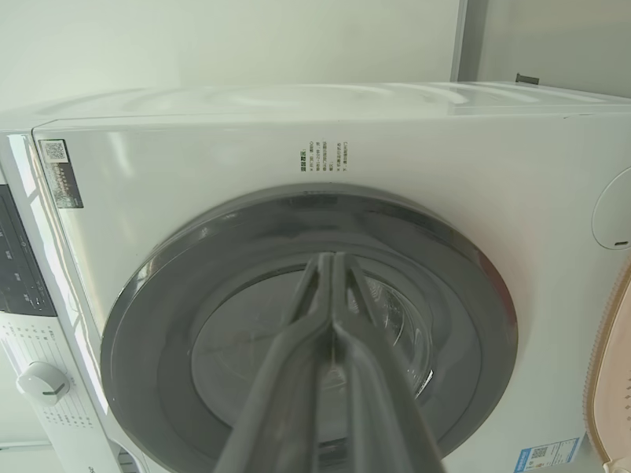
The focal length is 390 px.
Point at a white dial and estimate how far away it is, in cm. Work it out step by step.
Location: (44, 384)
Opposite edges: (27, 368), (59, 398)
Span in pixels = √((59 - 27)² + (398 - 368)²) = 44 px
Real span ≈ 5.6 cm
Depth = focal length × real span / span in pixels = 390 × 5.6 / 44 = 49.6 cm
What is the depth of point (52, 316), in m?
0.467
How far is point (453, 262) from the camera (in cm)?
42.0
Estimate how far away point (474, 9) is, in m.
0.911
